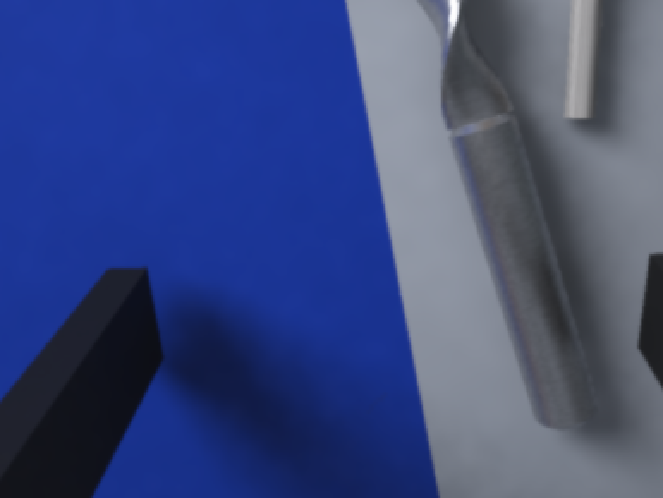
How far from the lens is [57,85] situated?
124mm

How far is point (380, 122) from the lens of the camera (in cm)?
12.6

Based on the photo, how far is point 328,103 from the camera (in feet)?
0.411

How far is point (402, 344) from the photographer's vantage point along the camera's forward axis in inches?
5.31

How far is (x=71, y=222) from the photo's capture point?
12.9cm

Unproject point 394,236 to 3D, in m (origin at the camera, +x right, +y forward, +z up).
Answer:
(0.012, 0.130, 0.003)

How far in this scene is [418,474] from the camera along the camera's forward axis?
14.1cm

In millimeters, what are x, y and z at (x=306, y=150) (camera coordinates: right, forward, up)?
(-5, 127, 18)

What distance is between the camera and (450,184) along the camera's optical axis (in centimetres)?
12.8

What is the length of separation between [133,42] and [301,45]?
0.098 feet

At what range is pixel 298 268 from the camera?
0.132 metres

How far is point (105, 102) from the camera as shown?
0.125 m

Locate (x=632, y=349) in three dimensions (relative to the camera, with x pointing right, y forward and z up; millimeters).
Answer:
(61, 136, -20)
